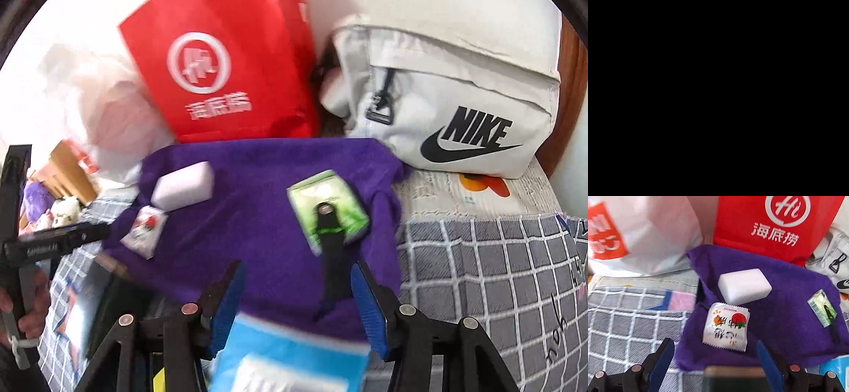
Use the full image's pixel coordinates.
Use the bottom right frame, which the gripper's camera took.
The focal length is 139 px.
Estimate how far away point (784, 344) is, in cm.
20.7
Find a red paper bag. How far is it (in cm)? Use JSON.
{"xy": [774, 203], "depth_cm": 16.4}
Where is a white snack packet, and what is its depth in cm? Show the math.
Position in the image: (727, 325)
Edges: (705, 323), (746, 329)
Size in the image = √((746 − 705)² + (329 − 323)²) = 41 px
Actual size ≈ 5.9 cm
Distance = focal length × actual size ÷ size in the image = 139 × 5.9 ÷ 41 = 20.0 cm
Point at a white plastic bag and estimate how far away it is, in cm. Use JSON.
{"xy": [627, 226], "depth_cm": 11.5}
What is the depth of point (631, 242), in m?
0.14
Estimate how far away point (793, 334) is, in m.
0.22
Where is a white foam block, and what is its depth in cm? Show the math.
Position in the image: (745, 286)
Edges: (741, 270), (748, 302)
Size in the image = √((748 − 741)² + (302 − 270)²) = 33 px
Actual size ≈ 5.5 cm
Distance = focal length × actual size ÷ size in the image = 139 × 5.5 ÷ 33 = 23.2 cm
